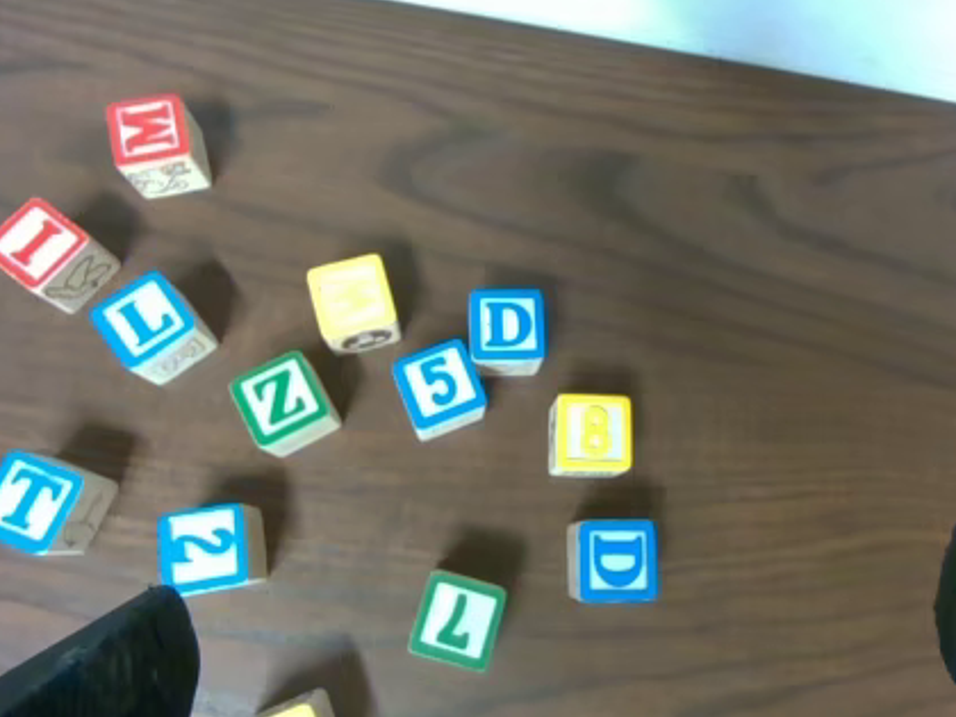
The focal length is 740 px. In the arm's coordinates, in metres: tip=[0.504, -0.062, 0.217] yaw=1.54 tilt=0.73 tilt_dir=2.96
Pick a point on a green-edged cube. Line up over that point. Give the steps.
Green-edged cube: pixel (454, 636)
Going straight down, the gripper lands at: (484, 602)
Gap right in the picture ≈ -0.012 m
Gap up in the picture ≈ -0.012 m
Picture right, in the arm's axes = (cos(yaw), sin(yaw)) = (cos(1.54), sin(1.54)) = (0.031, 1.000)
Picture up, in the arm's axes = (-sin(yaw), cos(yaw)) = (-1.000, 0.031)
Move = gap right × picture right + gap up × picture up = -0.012 × (0.031, 1.000) + (-0.012) × (-1.000, 0.031) = (0.012, -0.012) m
New position = tip + move = (0.504, -0.062) + (0.012, -0.012) = (0.516, -0.074) m
Length of the move = √(0.012² + (-0.012)²) = 0.017 m
Lined up before moving (within 0.02 m)? 0.017 < 0.02, so yes
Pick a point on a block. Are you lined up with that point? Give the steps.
Block: pixel (44, 251)
Going straight down, the gripper lands at: (484, 602)
Gap right in the picture ≈ -0.178 m
Gap up in the picture ≈ 0.131 m
Picture right, in the arm's axes = (cos(yaw), sin(yaw)) = (cos(1.54), sin(1.54)) = (0.031, 1.000)
Picture up, in the arm's axes = (-sin(yaw), cos(yaw)) = (-1.000, 0.031)
Move = gap right × picture right + gap up × picture up = -0.178 × (0.031, 1.000) + 0.131 × (-1.000, 0.031) = (-0.137, -0.174) m
New position = tip + move = (0.504, -0.062) + (-0.137, -0.174) = (0.367, -0.236) m
Length of the move = √((-0.137)² + (-0.174)²) = 0.221 m
Lined up (within 0.02 m)? 0.221 ≥ 0.02, so no
